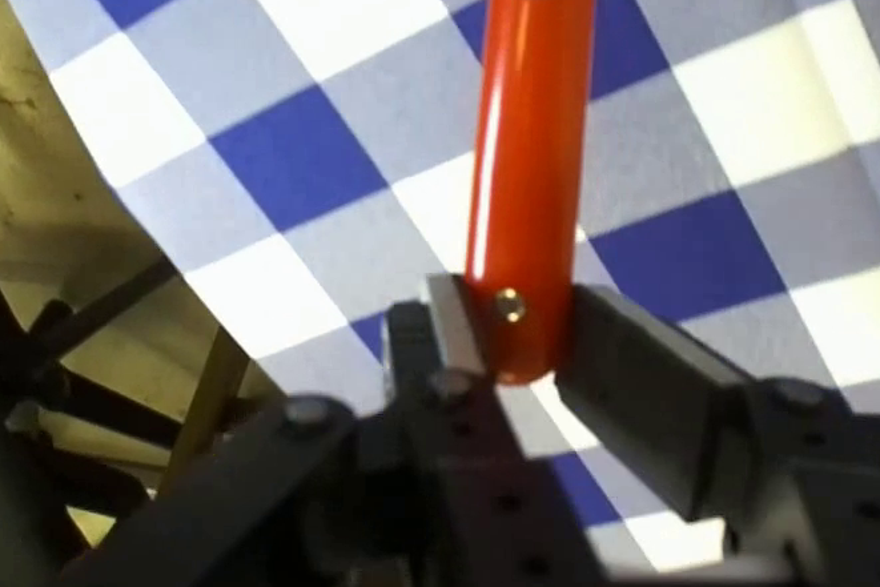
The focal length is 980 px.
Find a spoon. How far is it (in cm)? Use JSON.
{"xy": [538, 96], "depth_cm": 15.4}
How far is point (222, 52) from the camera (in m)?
0.292
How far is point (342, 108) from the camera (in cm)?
29.4
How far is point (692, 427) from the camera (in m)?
0.122
